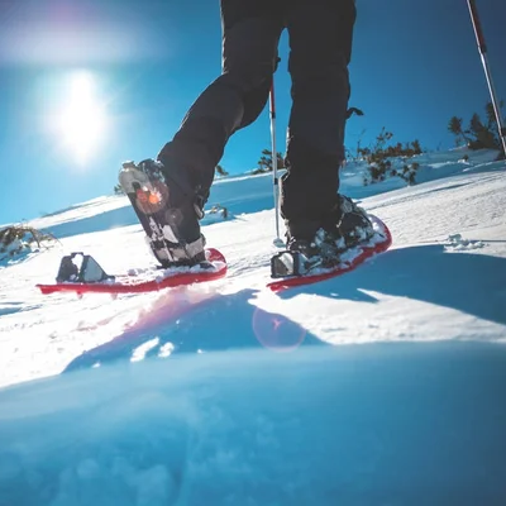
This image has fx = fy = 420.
The depth of the ski pole shaft at [275, 160] is 1.5 m.
The 3D distance between the ski pole shaft at [275, 160] and the black hiking boot at [166, 211] comes to 0.7 m.
In this image, the depth of the black hiking boot at [166, 211] is roughly 0.9 m.
